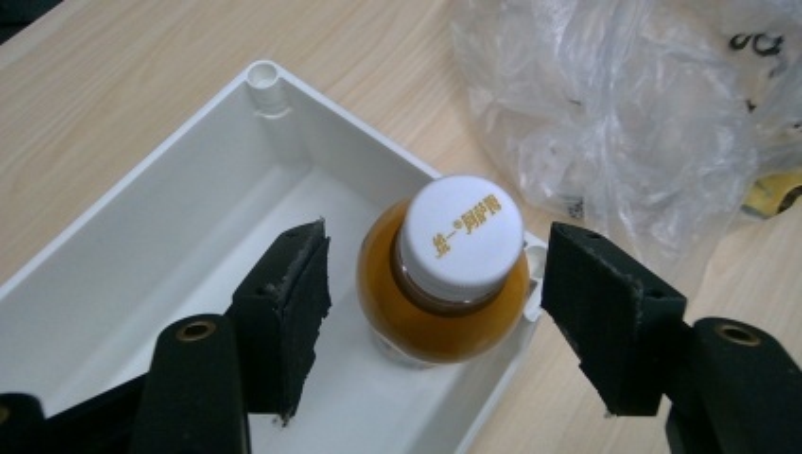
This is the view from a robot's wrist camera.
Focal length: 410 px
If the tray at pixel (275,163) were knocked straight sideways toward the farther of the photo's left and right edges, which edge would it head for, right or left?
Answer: right
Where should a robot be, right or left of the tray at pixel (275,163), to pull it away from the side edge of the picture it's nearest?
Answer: right
